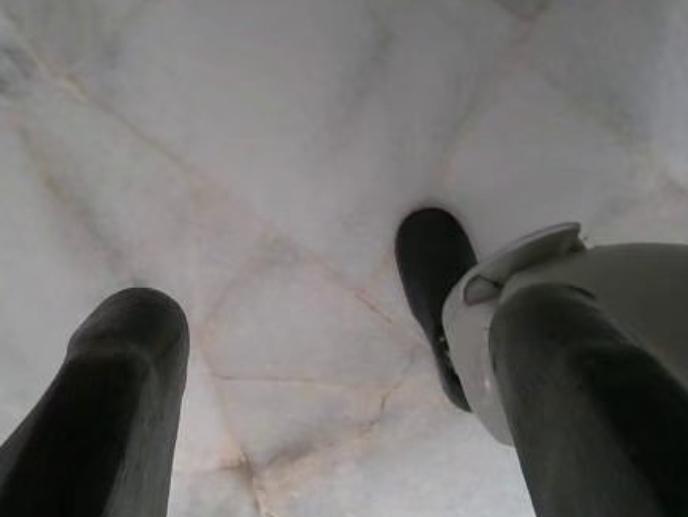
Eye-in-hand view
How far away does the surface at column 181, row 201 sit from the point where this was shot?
Seen from the camera, the surface at column 181, row 201 lies at a depth of 62.1 cm.
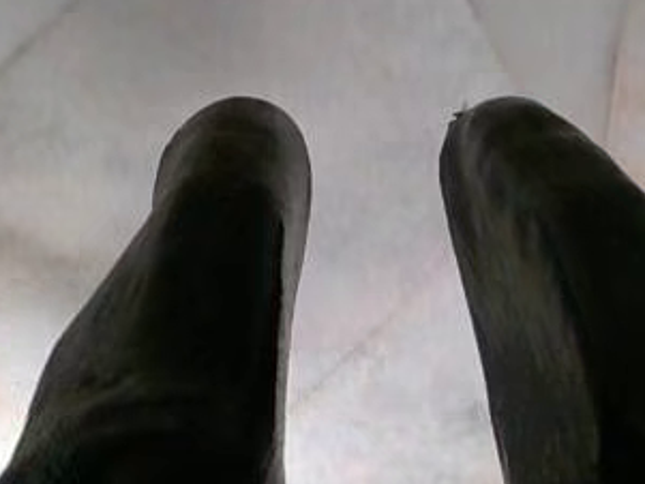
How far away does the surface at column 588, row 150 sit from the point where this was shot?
Seen from the camera, the surface at column 588, row 150 lies at a depth of 10.3 cm.
